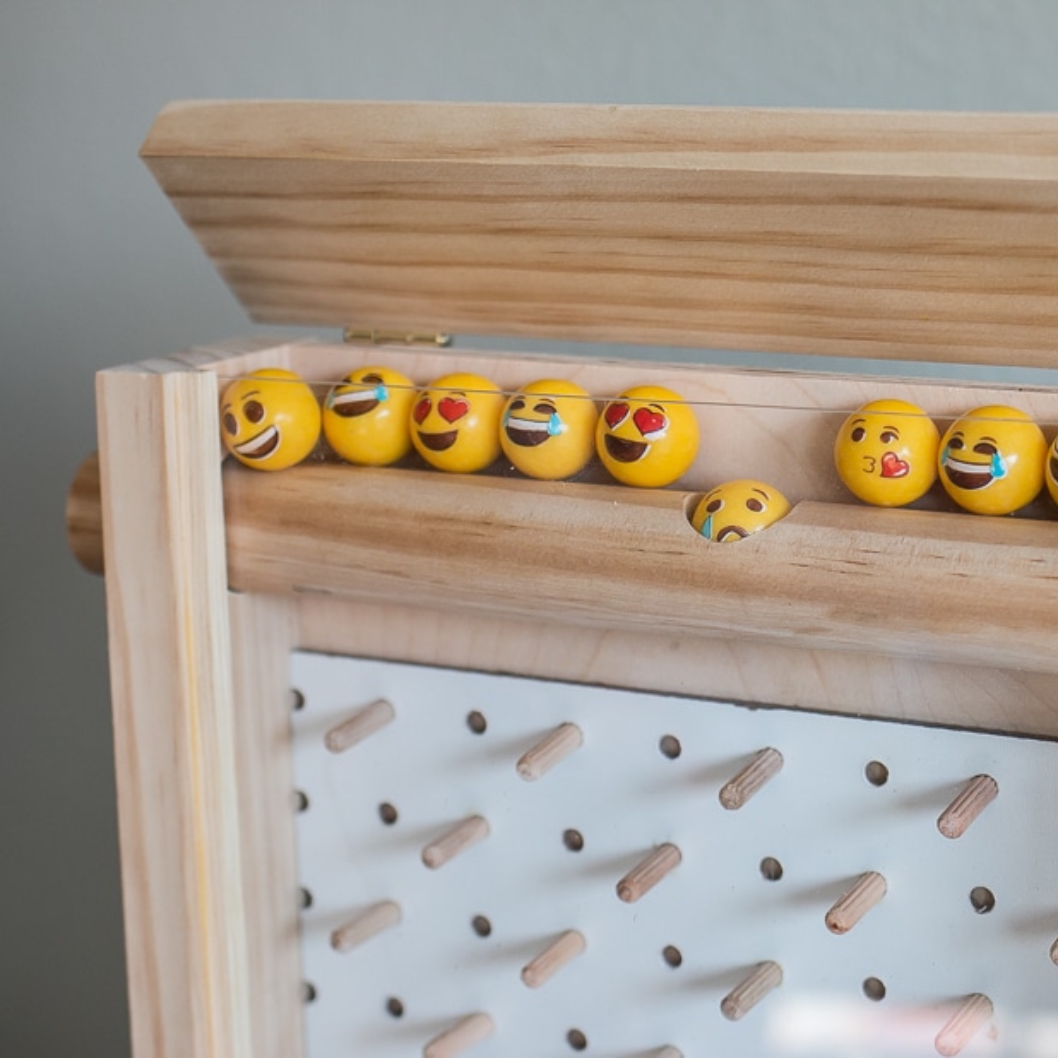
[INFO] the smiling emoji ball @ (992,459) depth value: 0.56 m
